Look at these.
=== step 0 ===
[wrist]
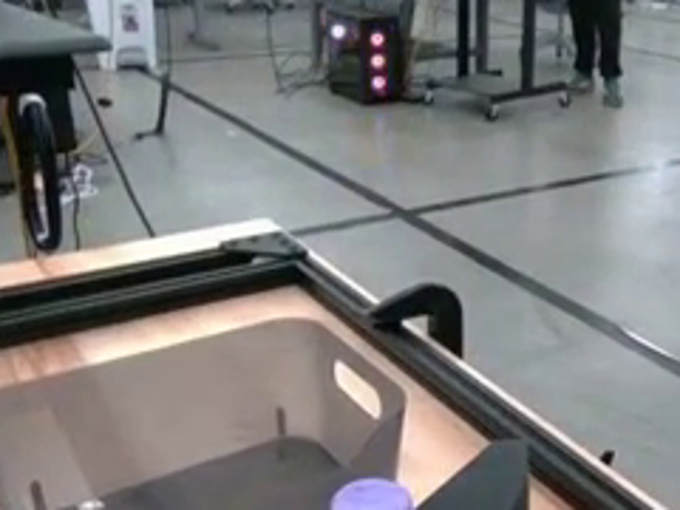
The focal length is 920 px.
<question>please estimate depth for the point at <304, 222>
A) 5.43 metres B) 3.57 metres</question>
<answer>B)</answer>
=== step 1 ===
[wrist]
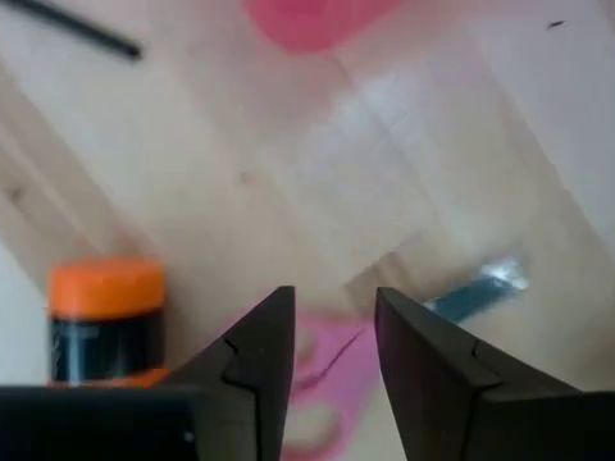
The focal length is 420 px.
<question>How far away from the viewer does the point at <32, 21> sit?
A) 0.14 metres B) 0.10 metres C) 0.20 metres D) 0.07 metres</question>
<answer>A)</answer>
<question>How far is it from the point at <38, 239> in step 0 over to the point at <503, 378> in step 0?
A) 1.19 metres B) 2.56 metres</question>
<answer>A)</answer>
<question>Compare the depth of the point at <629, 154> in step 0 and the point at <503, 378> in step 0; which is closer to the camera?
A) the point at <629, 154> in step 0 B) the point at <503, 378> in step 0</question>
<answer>B)</answer>
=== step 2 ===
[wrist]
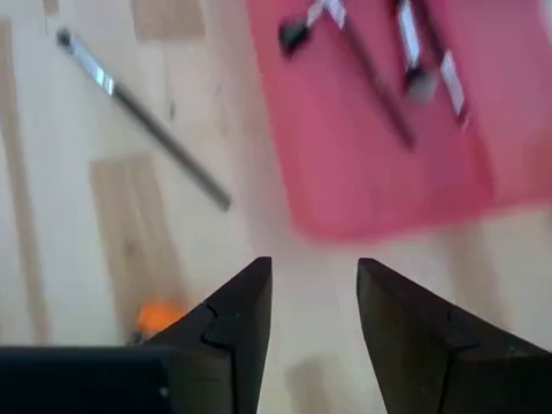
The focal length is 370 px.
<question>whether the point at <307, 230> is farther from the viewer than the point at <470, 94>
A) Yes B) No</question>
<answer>B)</answer>
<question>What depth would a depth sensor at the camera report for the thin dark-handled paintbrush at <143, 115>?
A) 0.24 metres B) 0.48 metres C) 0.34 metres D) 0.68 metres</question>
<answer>A)</answer>
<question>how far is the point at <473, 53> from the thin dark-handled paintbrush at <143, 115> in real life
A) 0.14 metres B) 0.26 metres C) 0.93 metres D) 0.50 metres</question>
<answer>B)</answer>
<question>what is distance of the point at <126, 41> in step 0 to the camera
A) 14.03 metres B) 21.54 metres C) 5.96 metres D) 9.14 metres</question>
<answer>C)</answer>
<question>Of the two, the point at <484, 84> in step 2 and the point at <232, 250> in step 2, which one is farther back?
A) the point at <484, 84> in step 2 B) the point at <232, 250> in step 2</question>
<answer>A)</answer>
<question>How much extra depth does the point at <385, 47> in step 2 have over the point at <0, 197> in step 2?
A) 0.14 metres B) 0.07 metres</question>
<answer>B)</answer>
